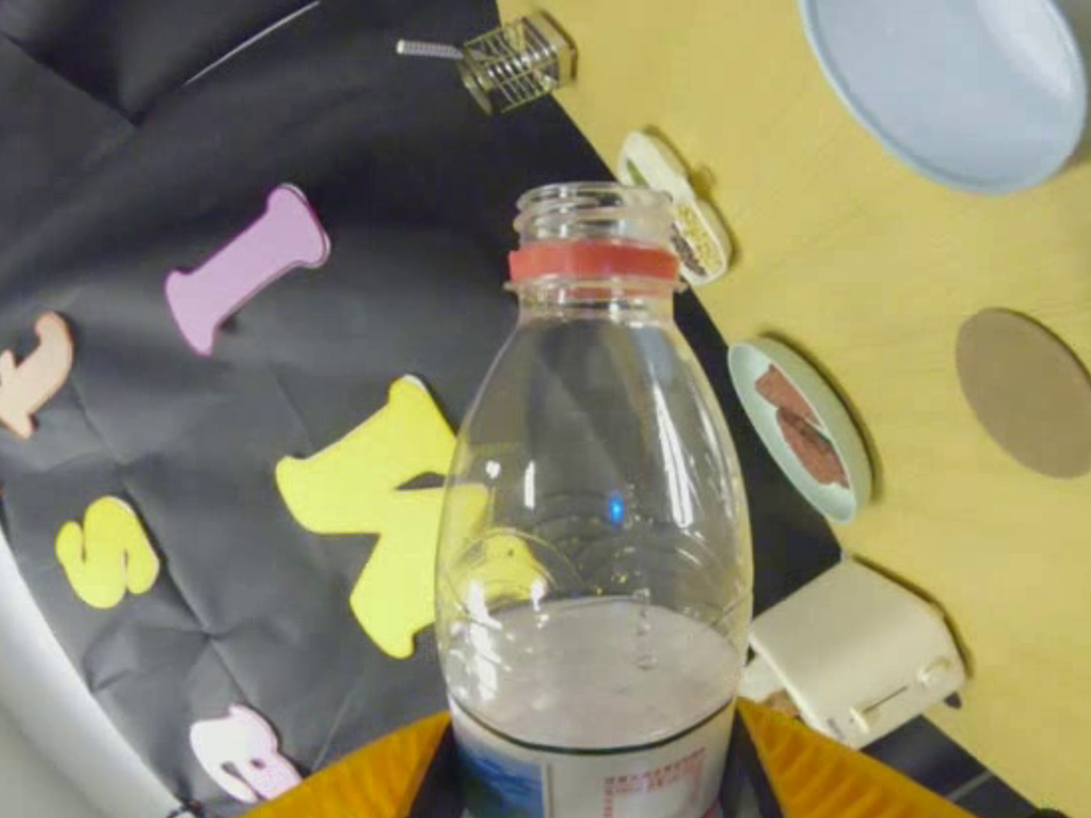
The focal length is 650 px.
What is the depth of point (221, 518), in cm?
88.7
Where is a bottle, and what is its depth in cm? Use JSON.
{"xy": [594, 528], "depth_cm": 10.2}
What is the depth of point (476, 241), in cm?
80.3
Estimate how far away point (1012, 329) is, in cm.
24.3
